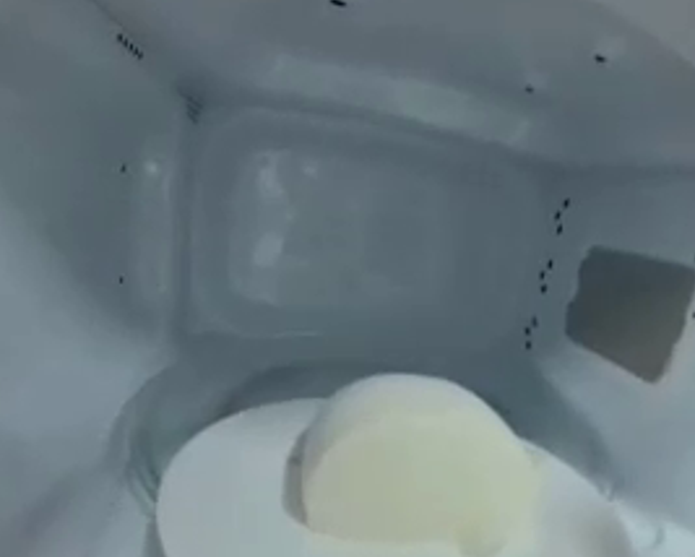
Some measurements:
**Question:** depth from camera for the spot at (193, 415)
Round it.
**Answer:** About 18cm.

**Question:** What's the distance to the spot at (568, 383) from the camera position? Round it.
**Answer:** About 25cm.

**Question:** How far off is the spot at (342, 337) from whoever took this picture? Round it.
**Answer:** About 34cm.

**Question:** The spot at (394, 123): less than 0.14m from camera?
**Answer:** No.

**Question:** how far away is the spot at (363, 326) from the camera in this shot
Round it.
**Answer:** About 34cm.

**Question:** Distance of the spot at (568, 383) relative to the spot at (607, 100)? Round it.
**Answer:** About 19cm.

